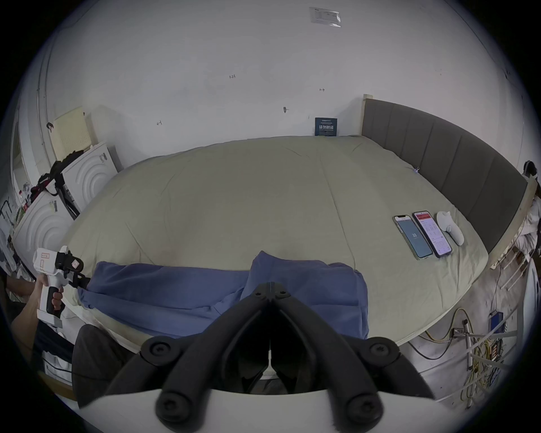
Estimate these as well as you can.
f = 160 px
Q: Now determine: the surface at (325, 207) or the surface at (401, 271), which is farther from the camera? Reply in plain English.
A: Checking the surface at (325, 207) against the surface at (401, 271), the farther from the camera turns out to be the surface at (325, 207).
Q: dist the surface at (401, 271) to the surface at (338, 143)? Round it. Reply in plain English.
A: The actual distance between the surface at (401, 271) and the surface at (338, 143) is close to 80 centimeters.
Q: Along the viewing direction, how far away is the surface at (294, 179)? Round it. Reply in plain English.
A: Seen from the camera, the surface at (294, 179) lies at a depth of 53 centimeters.
Q: Guess how far the surface at (338, 143) is from the lens. Round it. Reply in plain English.
A: The camera sees the surface at (338, 143) at a depth of 82 centimeters.
Q: Find the depth of the surface at (211, 90). Round it. Reply in plain English.
A: As far as I can tell, the surface at (211, 90) is 84 centimeters from the camera.
Q: Please tell me the depth of the surface at (312, 88) as seen from the camera. Round it. Reply in plain English.
A: The distance between the camera and the surface at (312, 88) comes out to 86 centimeters.
Q: What depth would a depth sensor at the camera report for the surface at (230, 183)? Round it. Reply in plain English.
A: The surface at (230, 183) is at a depth of 55 centimeters.
Q: How much is the distance from the surface at (211, 90) to the surface at (312, 88)? Round it. Reply in plain English.
A: A straight line from the surface at (211, 90) to the surface at (312, 88) would be 71 centimeters long.
